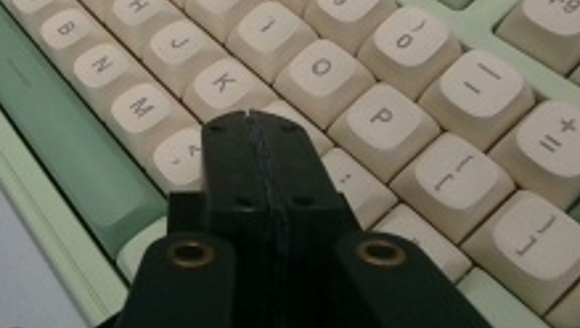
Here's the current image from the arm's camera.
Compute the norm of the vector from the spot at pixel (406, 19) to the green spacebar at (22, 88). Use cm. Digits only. 10.0
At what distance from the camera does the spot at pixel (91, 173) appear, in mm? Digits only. 133
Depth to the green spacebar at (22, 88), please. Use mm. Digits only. 145
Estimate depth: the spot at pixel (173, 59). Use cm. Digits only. 14.3
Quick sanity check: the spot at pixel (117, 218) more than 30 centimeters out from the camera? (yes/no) no
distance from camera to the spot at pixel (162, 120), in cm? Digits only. 13.6
